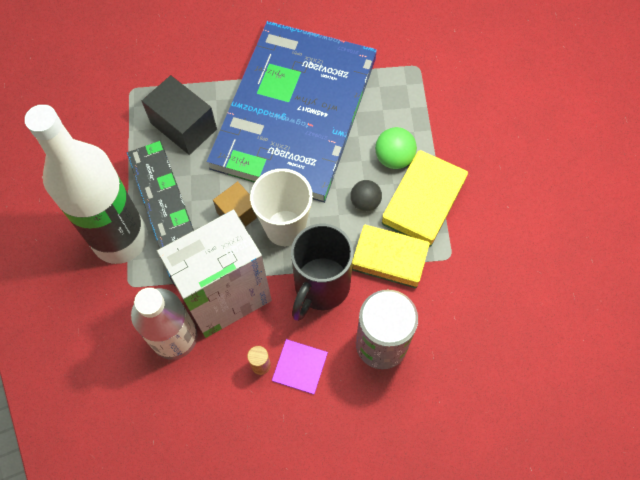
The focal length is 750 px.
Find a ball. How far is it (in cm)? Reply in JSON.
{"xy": [395, 148], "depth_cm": 99.3}
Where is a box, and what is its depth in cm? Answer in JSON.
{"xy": [160, 194], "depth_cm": 98.6}
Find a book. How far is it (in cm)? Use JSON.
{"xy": [293, 107], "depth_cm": 105.3}
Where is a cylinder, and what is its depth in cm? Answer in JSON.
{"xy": [259, 360], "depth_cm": 88.9}
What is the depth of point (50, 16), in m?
1.15
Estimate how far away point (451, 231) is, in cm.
100.5
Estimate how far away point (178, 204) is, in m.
0.98
